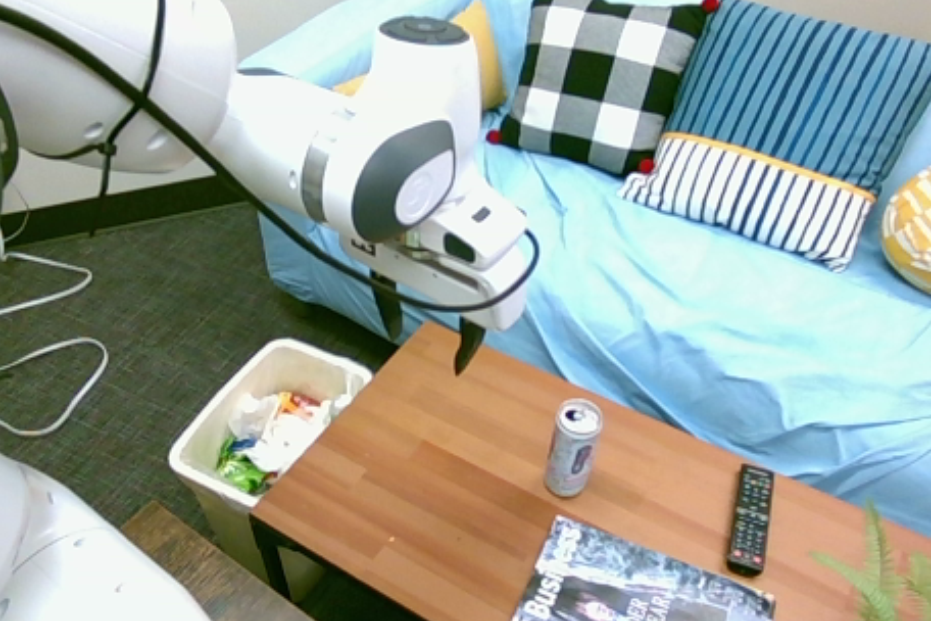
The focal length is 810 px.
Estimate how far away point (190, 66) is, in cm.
35.4
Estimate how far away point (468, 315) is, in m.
0.760
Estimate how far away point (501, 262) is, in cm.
69.1
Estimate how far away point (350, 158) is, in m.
0.560
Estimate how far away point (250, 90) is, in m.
0.397
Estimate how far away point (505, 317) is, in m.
0.717
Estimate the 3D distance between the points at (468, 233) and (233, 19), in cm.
32.4
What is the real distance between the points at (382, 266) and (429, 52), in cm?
24.9
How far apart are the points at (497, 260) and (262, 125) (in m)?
0.225
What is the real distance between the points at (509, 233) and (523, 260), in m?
0.037
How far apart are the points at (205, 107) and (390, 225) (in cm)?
22.7
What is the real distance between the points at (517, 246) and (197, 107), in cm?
38.9
